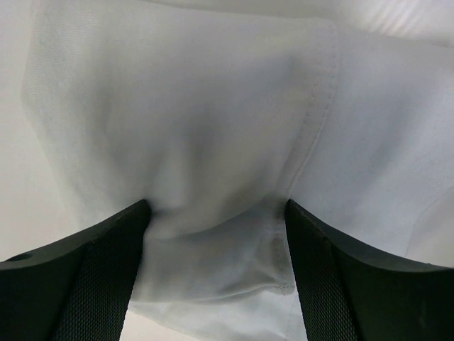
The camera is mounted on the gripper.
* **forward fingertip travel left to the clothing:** 1.8cm
